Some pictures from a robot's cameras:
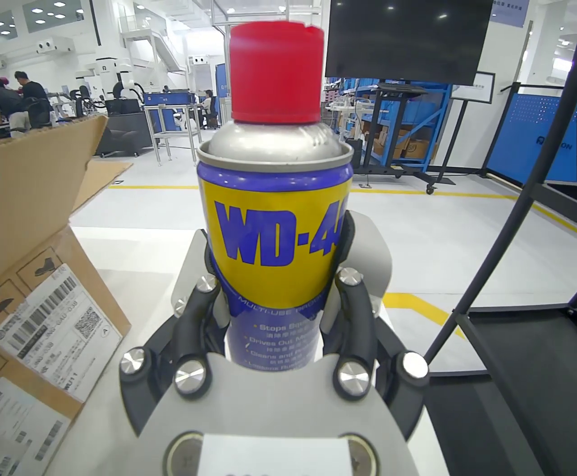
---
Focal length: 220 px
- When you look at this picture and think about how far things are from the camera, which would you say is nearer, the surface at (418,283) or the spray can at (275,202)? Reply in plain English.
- Between the surface at (418,283) and the spray can at (275,202), the lens is nearest to the spray can at (275,202).
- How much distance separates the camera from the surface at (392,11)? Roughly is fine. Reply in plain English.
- The z-distance from the camera to the surface at (392,11) is 1.6 m.
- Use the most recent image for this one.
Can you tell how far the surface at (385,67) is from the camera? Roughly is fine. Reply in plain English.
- Looking through the camera, the surface at (385,67) is about 1.8 m away.
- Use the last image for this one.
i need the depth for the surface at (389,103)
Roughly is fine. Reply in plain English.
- The estimated depth of the surface at (389,103) from the camera is 2.4 m.
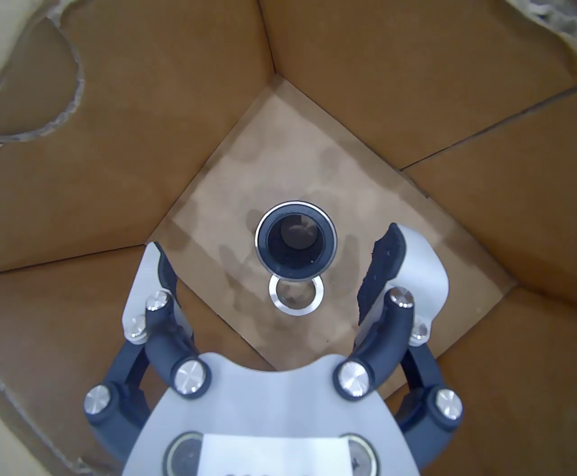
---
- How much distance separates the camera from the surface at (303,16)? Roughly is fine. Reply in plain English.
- Relative to the camera, the surface at (303,16) sits at a depth of 0.1 m.
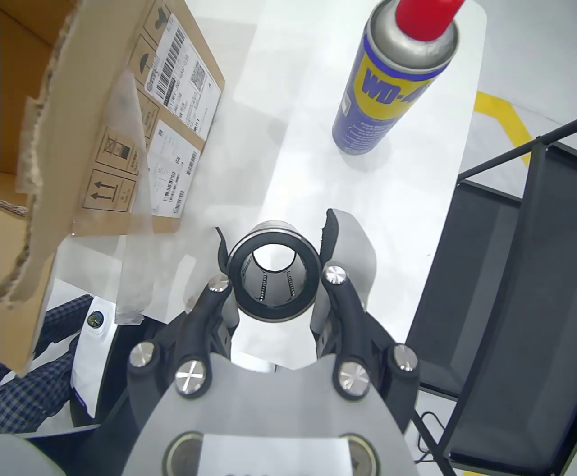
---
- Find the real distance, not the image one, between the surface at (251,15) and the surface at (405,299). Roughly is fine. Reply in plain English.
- The direct distance between the surface at (251,15) and the surface at (405,299) works out to 0.5 m.
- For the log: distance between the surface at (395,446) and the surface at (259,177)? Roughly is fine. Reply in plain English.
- The surface at (395,446) and the surface at (259,177) are 0.3 m apart.
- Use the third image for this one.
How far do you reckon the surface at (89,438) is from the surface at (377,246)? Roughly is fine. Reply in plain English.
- A straight line from the surface at (89,438) to the surface at (377,246) would be 0.8 m long.
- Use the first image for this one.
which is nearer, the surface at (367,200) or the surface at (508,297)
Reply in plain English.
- Looking at the surface at (367,200) and the surface at (508,297), what sits nearer the lens is the surface at (508,297).
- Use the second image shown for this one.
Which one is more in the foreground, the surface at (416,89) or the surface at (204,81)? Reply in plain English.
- In the comparison between the surface at (416,89) and the surface at (204,81), the closer to the camera is the surface at (416,89).
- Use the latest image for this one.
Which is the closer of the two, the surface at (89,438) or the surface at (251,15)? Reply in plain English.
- Out of the surface at (89,438) and the surface at (251,15), closest to the camera is the surface at (251,15).
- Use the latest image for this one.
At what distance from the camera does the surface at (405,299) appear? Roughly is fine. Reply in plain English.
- Measured from the camera, the surface at (405,299) is 0.3 m away.
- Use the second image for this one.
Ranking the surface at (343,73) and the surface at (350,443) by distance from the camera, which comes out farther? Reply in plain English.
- Of the surface at (343,73) and the surface at (350,443), the more distant from the viewpoint is the surface at (343,73).
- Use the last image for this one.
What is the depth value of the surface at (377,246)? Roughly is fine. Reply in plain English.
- The camera depth at the surface at (377,246) is 0.3 m.
